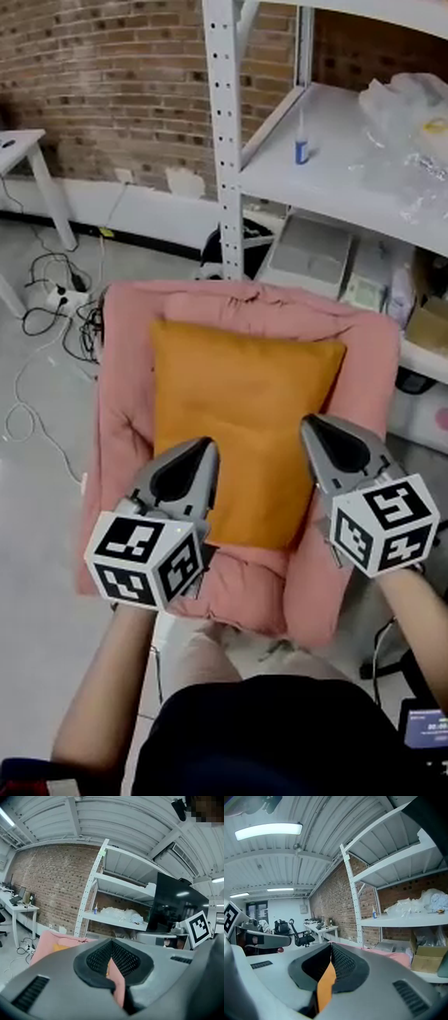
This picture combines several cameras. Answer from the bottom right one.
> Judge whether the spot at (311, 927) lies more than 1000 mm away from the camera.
yes
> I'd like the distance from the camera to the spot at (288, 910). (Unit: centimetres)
Maybe 392.8 cm.
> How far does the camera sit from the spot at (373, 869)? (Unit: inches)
I'd say 17.4 in.
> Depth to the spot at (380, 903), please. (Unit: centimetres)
I'd say 99.9 cm.
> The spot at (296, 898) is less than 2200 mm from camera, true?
no
